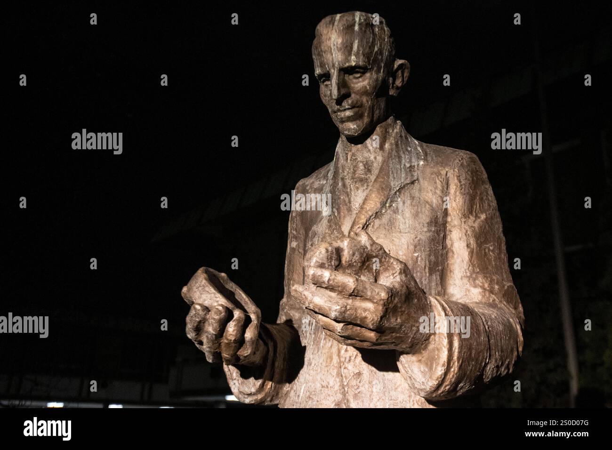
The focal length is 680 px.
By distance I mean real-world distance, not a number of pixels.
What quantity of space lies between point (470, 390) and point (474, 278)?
434mm

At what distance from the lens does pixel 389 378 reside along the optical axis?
96.3 inches

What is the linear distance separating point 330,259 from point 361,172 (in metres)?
0.81

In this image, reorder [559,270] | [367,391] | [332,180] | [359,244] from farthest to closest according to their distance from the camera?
[559,270], [332,180], [367,391], [359,244]

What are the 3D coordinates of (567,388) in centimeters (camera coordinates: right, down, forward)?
(319, 199, 834)

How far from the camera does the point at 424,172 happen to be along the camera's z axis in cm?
269

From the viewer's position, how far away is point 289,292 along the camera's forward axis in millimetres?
3012

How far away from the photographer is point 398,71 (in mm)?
2791

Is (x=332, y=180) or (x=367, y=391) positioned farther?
(x=332, y=180)

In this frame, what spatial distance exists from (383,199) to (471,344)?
2.36 feet

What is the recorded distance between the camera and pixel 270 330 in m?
2.71

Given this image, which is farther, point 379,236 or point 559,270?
point 559,270

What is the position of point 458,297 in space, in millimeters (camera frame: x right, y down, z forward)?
(551, 262, 2477)

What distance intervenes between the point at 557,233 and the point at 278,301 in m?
4.63

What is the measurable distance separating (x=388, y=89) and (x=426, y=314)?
102 centimetres

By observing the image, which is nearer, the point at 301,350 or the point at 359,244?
the point at 359,244

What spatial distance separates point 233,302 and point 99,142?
541 centimetres

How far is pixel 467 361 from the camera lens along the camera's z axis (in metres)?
2.14

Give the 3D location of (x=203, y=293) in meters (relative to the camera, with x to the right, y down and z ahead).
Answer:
(-0.36, 0.24, 2.42)

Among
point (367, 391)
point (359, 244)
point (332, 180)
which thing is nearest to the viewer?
point (359, 244)

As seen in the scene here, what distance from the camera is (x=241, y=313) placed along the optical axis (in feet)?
7.82

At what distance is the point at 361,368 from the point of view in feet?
8.16

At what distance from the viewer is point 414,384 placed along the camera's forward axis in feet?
7.13
